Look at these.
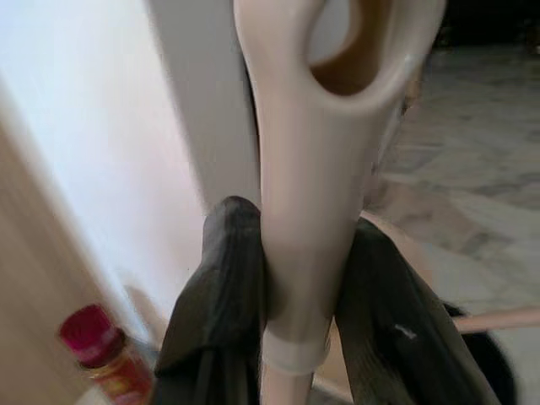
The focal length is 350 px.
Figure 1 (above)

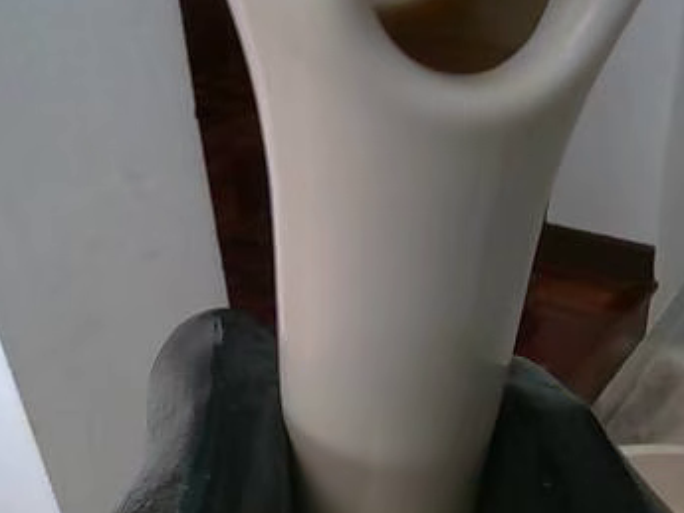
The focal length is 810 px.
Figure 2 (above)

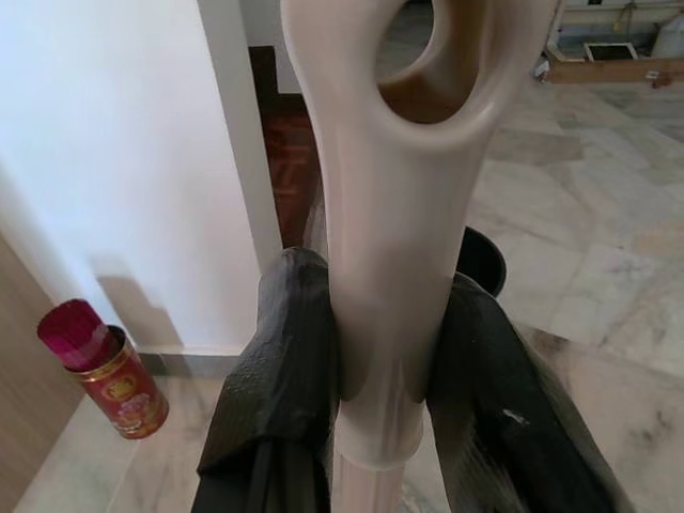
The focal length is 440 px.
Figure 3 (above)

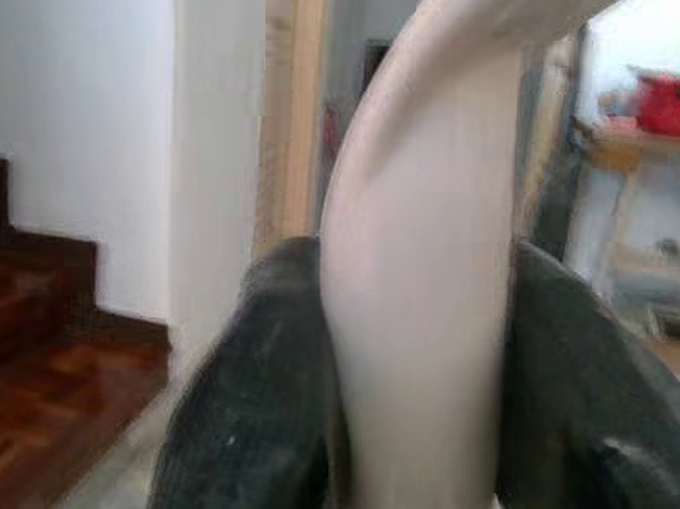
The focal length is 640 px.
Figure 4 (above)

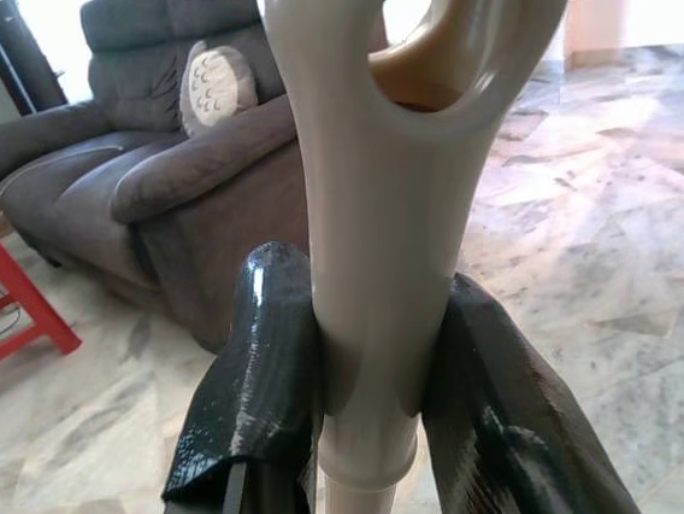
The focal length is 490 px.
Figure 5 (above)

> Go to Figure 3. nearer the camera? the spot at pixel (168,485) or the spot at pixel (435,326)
the spot at pixel (435,326)
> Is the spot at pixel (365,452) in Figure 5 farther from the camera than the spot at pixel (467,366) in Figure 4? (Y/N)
Y
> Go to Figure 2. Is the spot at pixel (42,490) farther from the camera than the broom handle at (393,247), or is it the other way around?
the spot at pixel (42,490)
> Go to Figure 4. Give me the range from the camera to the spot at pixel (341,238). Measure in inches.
2.6 inches
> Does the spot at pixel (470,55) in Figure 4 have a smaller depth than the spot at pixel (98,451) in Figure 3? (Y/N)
Y
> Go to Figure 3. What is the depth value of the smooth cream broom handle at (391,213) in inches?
2.3 inches
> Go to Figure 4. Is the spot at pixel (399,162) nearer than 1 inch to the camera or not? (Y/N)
N
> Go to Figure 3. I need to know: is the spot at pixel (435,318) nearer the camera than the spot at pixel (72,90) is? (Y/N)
Y
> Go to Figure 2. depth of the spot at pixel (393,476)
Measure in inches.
2.8 inches
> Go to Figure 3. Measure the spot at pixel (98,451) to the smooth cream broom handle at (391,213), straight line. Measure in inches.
40.8 inches
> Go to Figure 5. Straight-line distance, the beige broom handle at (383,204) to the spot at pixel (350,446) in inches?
2.1 inches
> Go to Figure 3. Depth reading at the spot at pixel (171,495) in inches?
31.6 inches
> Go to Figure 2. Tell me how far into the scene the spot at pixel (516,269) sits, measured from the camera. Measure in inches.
2.6 inches
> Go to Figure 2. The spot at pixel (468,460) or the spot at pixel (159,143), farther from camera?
the spot at pixel (159,143)
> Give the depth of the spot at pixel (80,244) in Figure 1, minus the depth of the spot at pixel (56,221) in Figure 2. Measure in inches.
15.7 inches
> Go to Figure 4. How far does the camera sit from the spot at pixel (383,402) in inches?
2.7 inches
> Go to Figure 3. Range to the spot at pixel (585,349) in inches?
39.2 inches
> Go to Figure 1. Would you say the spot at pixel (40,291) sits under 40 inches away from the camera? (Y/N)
Y
